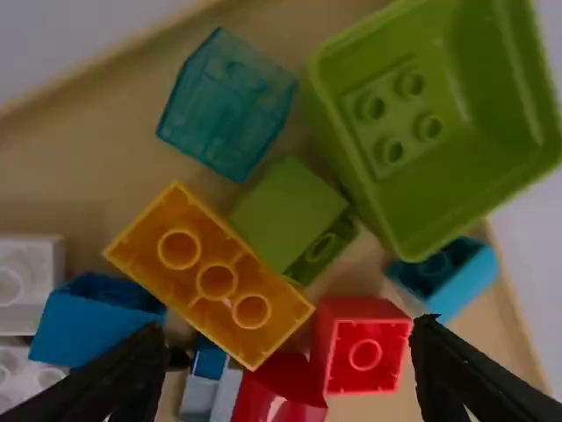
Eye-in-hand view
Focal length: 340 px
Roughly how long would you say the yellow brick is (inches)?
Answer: 2.6
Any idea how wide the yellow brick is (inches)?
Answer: 1.3
